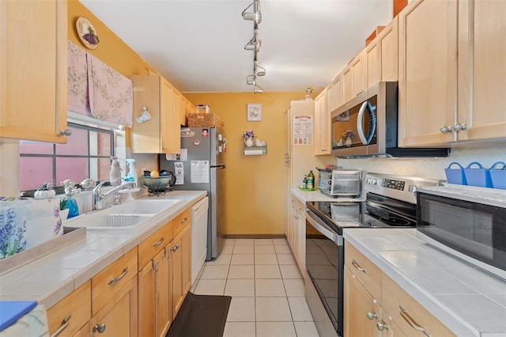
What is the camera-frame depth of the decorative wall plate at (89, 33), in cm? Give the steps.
Edges: (79, 16), (94, 49)
Actual span parallel to the image plane ~ 27.7 cm
Span in the image = sqrt((94 - 79)**2 + (49 - 16)**2) = 36 px
Focal length ~ 220 px
Distance = focal length * actual span / span in the image = 220 * 27.7 / 36 = 169.3 cm
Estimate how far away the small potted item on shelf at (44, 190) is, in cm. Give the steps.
Edges: (33, 193), (55, 193)
Actual span parallel to the image plane ~ 10.7 cm
Span in the image = 55 - 33 = 22 px
Distance = focal length * actual span / span in the image = 220 * 10.7 / 22 = 107.0 cm
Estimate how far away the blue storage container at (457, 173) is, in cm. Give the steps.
Edges: (455, 162), (455, 184)
Actual span parallel to the image plane ~ 11.1 cm
Span in the image = 184 - 162 = 22 px
Distance = focal length * actual span / span in the image = 220 * 11.1 / 22 = 111.0 cm
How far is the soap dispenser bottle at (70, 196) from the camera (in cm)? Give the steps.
Edges: (66, 179), (70, 218)
Actual span parallel to the image plane ~ 25.2 cm
Span in the image = sqrt((70 - 66)**2 + (218 - 179)**2) = 39 px
Distance = focal length * actual span / span in the image = 220 * 25.2 / 39 = 142.2 cm
